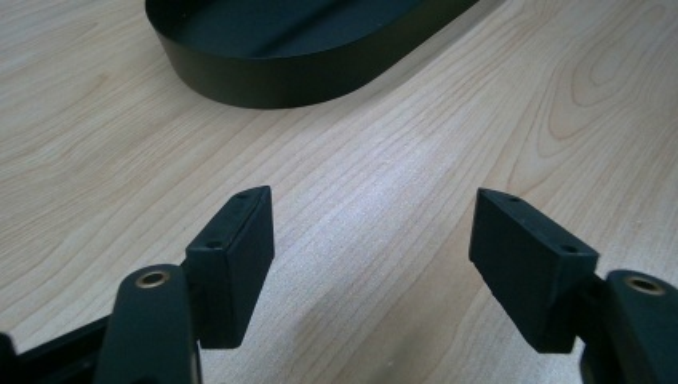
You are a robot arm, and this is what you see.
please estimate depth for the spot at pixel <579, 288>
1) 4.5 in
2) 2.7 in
2
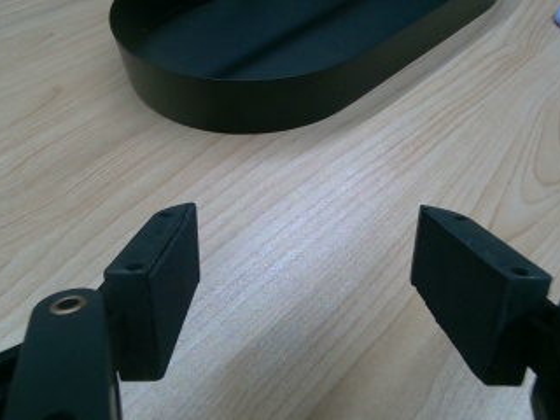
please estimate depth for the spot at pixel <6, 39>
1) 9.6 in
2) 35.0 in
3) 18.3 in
1
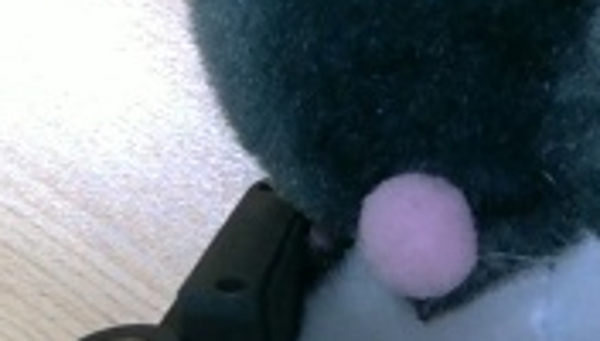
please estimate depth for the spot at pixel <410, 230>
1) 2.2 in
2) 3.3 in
1
